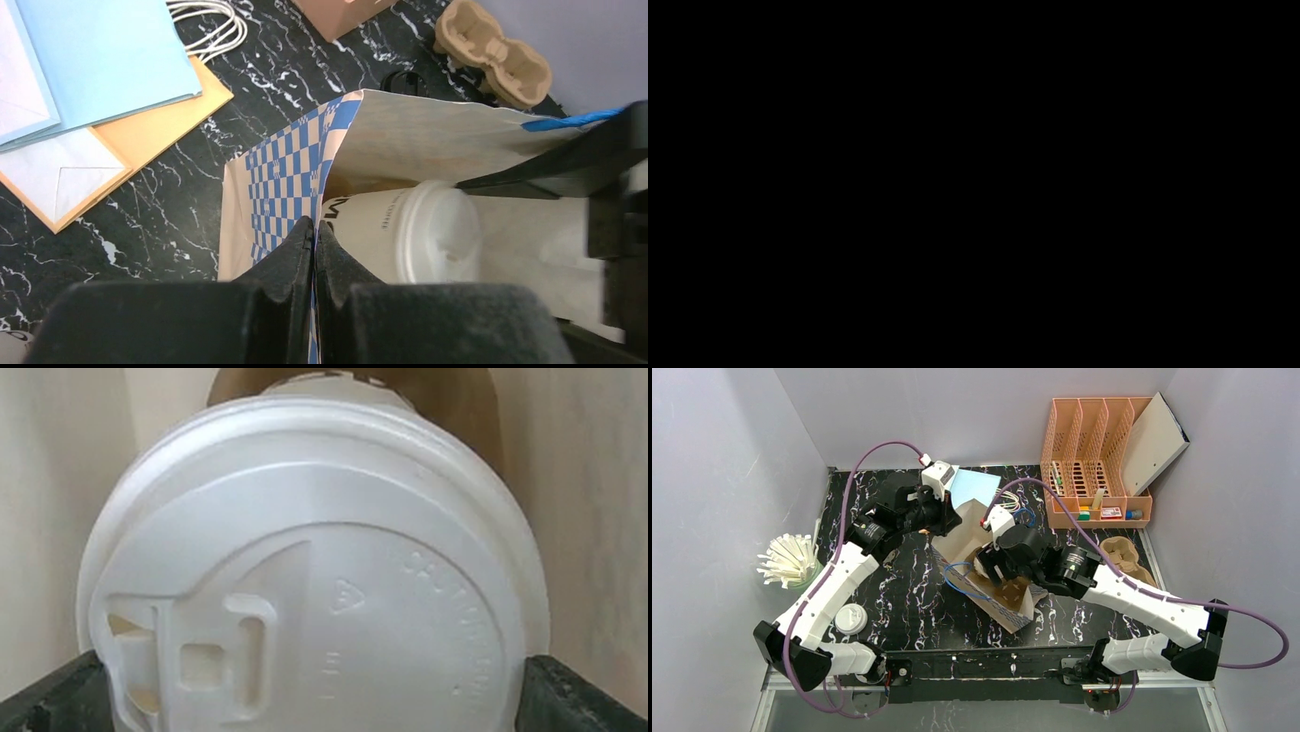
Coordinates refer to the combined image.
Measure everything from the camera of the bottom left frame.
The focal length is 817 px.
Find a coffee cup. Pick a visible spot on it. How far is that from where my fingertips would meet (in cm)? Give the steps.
Where the fingertips would meet: at (314, 671), depth ≈ 14.9 cm
Coffee cup: at (314, 586), depth ≈ 13.7 cm
Forward = object depth − fingertip depth = 13.7 − 14.9 = -1.2 cm
Right of the fingertips ≈ 0.1 cm
Down from the fingertips ≈ -1.6 cm
Distance = √(forward² + right² + down²) = √((-1.2)² + 0.1² + (-1.6)²) = 2.0 cm
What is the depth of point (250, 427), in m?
0.133
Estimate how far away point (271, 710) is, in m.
0.146
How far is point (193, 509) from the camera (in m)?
0.129
